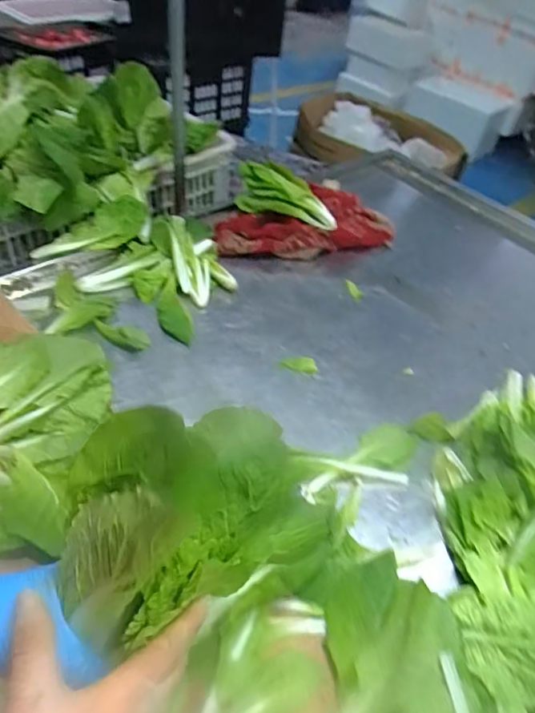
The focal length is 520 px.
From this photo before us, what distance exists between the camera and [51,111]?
0.775 m

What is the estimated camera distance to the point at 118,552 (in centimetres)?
27.3

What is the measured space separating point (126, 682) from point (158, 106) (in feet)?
2.768

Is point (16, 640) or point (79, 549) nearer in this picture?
point (16, 640)

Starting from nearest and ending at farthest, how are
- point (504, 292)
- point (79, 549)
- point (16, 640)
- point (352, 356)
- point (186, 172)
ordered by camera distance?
point (16, 640) < point (79, 549) < point (352, 356) < point (504, 292) < point (186, 172)

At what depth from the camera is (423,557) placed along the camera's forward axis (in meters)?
0.500

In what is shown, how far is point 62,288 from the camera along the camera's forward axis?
70.4 cm

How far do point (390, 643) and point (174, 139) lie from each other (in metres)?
0.757

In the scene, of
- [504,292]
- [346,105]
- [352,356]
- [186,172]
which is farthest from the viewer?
[346,105]

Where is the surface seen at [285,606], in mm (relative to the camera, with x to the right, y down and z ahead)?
(15, 214, 443)

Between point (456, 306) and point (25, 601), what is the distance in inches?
26.89

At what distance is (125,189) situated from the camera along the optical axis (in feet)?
2.605

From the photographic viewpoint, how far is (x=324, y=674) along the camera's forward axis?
0.415m

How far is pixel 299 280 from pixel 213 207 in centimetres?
21.9

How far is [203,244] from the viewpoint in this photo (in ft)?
2.488

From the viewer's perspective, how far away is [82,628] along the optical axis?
0.296m

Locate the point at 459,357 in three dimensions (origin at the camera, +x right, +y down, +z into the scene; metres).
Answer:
(0.260, 0.002, 0.704)

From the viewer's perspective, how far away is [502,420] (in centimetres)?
54.9

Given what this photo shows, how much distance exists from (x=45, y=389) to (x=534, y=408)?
0.549 m

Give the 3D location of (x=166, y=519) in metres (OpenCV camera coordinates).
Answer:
(-0.049, 0.078, 0.250)

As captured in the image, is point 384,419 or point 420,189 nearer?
point 384,419

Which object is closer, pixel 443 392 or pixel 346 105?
pixel 443 392

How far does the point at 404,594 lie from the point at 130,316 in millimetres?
474
